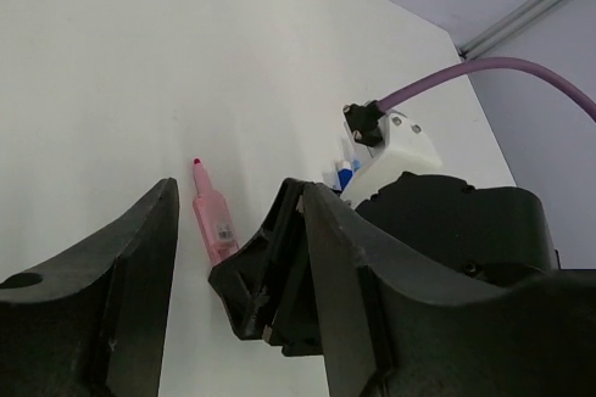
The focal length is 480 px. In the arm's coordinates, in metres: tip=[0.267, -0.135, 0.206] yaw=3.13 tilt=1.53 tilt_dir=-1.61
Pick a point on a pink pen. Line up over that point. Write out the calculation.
Pink pen: at (211, 211)
Where the gripper would land: (63, 334)
Offset right in the picture ≈ 0.088 m
Offset up in the picture ≈ 0.104 m
Picture right, in the arm's axes = (cos(yaw), sin(yaw)) = (cos(3.13), sin(3.13)) = (-1.000, 0.012)
Picture up, in the arm's axes = (-sin(yaw), cos(yaw)) = (-0.012, -1.000)
Move = offset right * picture right + offset up * picture up = 0.088 * (-1.000, 0.012) + 0.104 * (-0.012, -1.000) = (-0.089, -0.103) m
Goal = tip + move = (0.267, -0.135) + (-0.089, -0.103) = (0.178, -0.238) m
Distance to move = sqrt((-0.089)^2 + (-0.103)^2) = 0.136 m
Lined up to begin with (within 0.02 m)? 0.136 >= 0.02, so no
